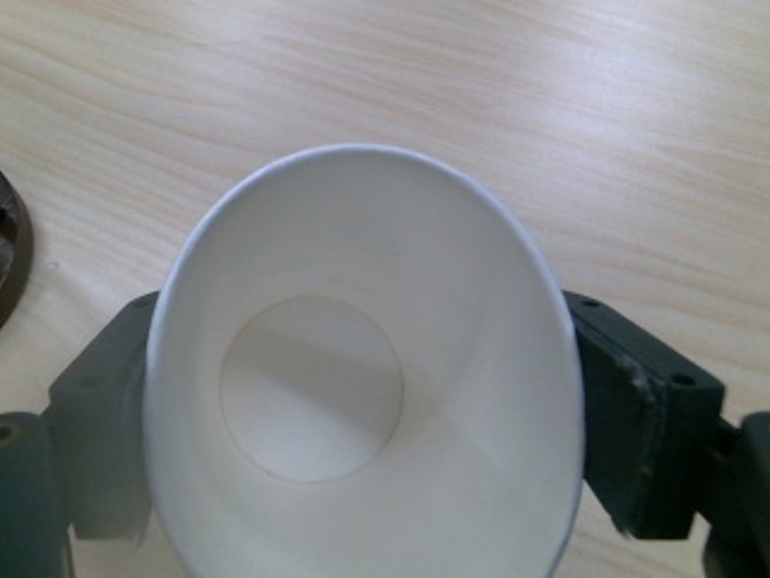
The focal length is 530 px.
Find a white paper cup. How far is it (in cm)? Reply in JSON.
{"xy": [366, 413], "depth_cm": 13.9}
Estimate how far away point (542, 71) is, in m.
0.23
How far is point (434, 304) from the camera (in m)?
0.11
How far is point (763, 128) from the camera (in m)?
0.22
